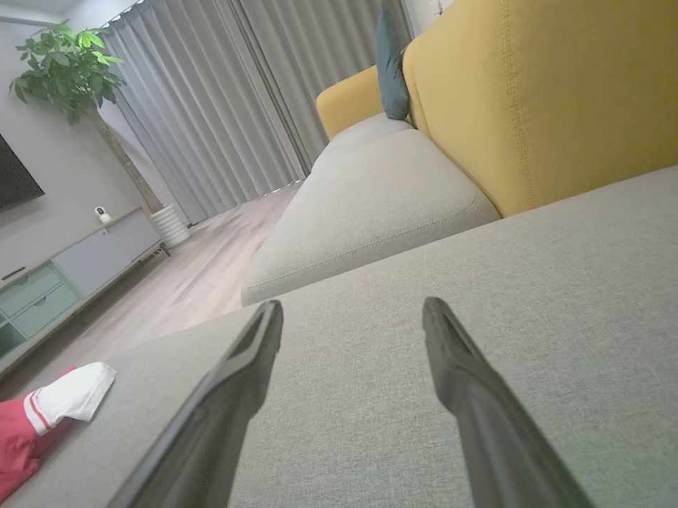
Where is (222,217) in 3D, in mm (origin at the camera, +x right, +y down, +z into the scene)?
(-1246, -385, 3810)

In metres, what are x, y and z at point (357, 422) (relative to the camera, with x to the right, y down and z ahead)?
(0.014, 0.126, 0.248)

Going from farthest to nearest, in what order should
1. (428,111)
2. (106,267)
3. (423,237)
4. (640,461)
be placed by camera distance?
(106,267) → (428,111) → (423,237) → (640,461)

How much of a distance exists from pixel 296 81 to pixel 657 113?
3.564 m

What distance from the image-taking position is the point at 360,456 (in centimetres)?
22.5

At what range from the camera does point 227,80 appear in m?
3.630

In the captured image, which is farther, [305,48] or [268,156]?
[268,156]

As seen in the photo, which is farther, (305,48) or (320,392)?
(305,48)

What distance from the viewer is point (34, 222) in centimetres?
253.0

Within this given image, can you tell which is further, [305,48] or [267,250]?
[305,48]

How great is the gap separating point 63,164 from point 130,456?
3450mm

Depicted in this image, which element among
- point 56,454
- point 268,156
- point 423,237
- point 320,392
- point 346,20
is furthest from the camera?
point 268,156

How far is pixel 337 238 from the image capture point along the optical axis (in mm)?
711

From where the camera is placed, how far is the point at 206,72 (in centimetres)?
361.6

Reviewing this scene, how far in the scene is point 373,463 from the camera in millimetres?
217

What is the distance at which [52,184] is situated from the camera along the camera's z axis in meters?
2.772

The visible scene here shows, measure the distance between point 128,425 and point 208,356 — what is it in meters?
0.111

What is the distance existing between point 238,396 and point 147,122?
14.936 feet

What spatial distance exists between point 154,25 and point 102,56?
2.285ft

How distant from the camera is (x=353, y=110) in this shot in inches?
109.51

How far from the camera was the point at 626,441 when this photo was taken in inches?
6.67

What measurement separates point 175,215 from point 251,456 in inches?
143.62

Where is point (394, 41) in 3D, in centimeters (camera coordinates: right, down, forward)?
(26.6, -101.4, 172.1)
